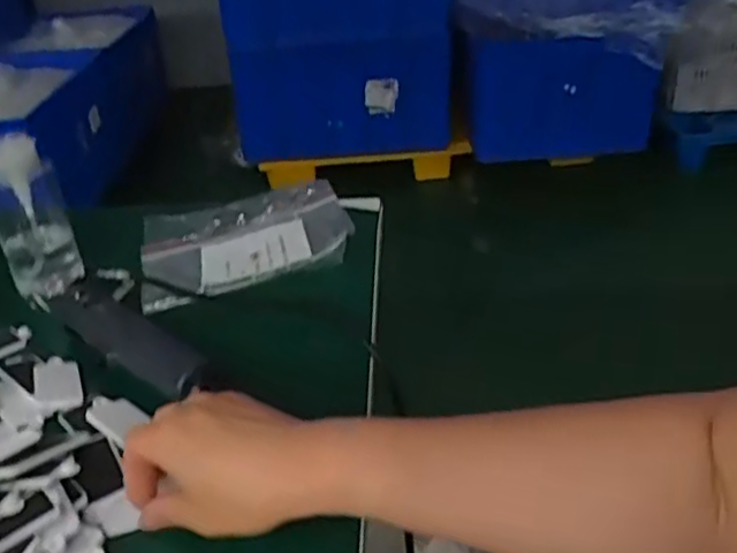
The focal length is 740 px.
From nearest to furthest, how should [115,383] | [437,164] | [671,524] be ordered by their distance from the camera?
[671,524], [115,383], [437,164]

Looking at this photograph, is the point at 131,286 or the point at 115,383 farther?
the point at 131,286

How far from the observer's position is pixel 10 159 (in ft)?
1.992

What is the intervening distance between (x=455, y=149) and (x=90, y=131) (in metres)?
1.079

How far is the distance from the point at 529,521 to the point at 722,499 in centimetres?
8.9

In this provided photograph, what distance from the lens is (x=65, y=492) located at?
420 millimetres

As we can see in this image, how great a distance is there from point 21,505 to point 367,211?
443 millimetres

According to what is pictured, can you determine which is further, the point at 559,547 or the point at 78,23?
the point at 78,23

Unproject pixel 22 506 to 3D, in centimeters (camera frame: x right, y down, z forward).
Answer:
(-19.3, 12.8, 40.4)

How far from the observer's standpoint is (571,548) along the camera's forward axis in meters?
0.375

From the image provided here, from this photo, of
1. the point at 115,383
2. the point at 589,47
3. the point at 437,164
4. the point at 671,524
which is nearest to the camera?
the point at 671,524

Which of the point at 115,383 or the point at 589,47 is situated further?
the point at 589,47

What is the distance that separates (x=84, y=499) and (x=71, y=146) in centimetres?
159.3

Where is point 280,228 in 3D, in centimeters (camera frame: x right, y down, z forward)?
(-8.3, -4.5, 69.1)

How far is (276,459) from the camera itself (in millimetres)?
376

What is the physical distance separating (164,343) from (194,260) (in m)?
0.149

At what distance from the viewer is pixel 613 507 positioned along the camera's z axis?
368mm

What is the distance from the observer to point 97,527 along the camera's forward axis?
41.8cm

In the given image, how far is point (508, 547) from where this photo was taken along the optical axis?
378 millimetres

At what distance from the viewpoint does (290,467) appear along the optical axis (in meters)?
0.375

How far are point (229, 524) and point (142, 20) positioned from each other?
7.657ft

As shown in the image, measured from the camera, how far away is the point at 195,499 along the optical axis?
37.7cm

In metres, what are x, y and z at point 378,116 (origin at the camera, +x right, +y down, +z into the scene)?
(0.029, -0.486, 2.257)
